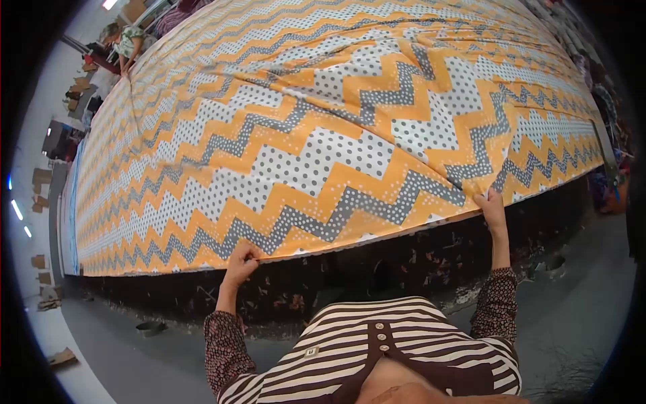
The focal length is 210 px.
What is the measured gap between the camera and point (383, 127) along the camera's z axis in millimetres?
489

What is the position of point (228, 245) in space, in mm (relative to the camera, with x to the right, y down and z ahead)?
(-278, 98, 527)

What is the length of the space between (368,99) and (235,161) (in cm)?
39.3

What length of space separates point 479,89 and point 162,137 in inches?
45.49

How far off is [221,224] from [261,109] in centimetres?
35.0

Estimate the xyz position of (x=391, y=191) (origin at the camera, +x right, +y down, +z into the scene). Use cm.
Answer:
(14.4, -4.2, 44.9)

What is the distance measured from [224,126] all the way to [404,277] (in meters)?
1.22

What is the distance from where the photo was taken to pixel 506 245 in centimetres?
32.2

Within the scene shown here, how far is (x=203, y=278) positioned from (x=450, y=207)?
1634mm

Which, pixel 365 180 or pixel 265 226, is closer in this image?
pixel 365 180

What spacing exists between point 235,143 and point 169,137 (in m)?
0.40

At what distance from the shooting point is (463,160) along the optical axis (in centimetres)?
44.2

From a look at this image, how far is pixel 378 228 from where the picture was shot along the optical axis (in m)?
0.45

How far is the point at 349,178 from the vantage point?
0.46 meters

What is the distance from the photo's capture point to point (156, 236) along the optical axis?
58.5 cm

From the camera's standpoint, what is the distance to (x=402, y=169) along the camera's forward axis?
451 mm

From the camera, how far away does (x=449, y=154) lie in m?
0.45

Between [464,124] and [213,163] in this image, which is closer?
[464,124]

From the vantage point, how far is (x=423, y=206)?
434 millimetres

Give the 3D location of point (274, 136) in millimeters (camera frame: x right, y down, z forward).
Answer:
(-137, -189, 494)

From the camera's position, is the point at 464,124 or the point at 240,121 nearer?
the point at 464,124
